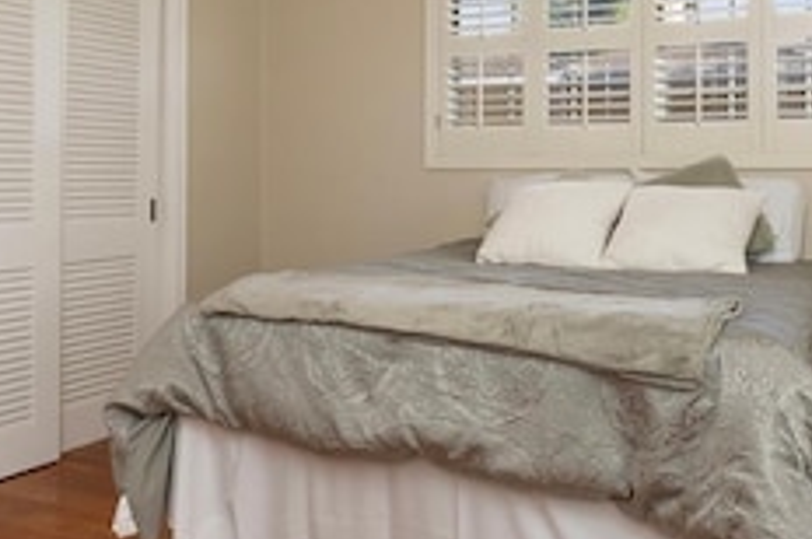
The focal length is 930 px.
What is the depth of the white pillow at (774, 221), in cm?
335.7
